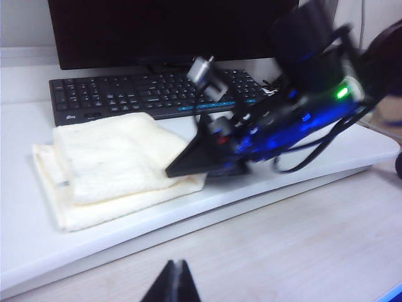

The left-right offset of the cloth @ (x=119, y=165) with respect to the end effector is 3.6 inches to the left.
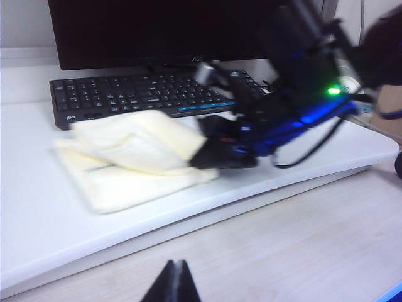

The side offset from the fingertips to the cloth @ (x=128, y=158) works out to 3.4 inches to the left.
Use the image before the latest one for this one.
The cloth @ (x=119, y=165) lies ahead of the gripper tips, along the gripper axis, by 8.2 inches.
